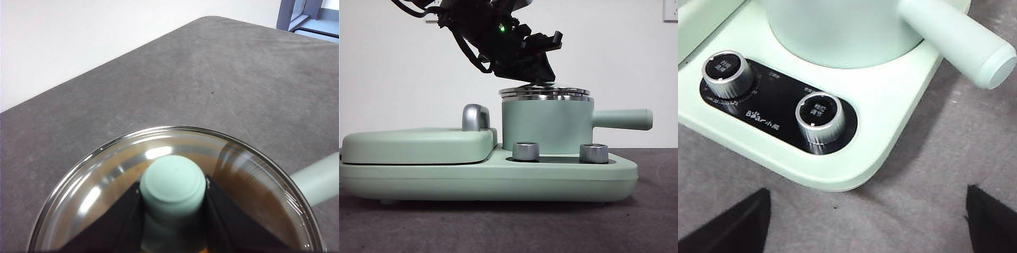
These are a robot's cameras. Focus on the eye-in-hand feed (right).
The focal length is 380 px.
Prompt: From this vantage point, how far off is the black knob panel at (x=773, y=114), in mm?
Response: 286 mm

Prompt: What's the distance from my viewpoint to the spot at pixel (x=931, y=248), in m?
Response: 0.280 m

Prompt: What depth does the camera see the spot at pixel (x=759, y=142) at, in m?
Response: 0.275 m

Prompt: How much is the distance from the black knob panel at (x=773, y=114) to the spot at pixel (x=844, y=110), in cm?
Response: 5.3 cm

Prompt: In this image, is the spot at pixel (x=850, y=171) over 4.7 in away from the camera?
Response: Yes

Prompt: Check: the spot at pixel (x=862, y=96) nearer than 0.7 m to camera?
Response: Yes

